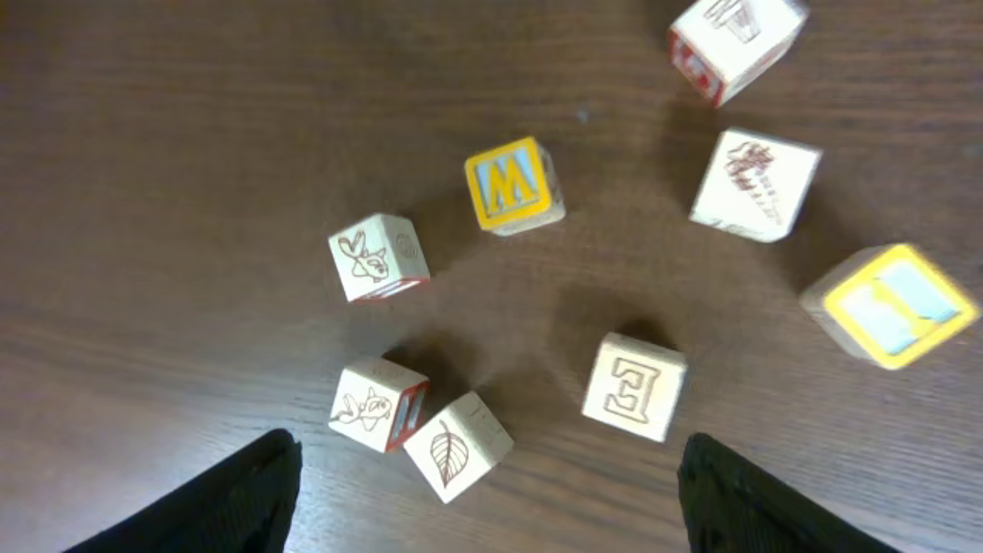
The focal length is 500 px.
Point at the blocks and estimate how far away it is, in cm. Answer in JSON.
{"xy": [633, 383], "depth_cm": 18.2}
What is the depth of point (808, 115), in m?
0.194
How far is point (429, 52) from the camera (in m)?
0.247
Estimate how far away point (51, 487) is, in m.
0.326
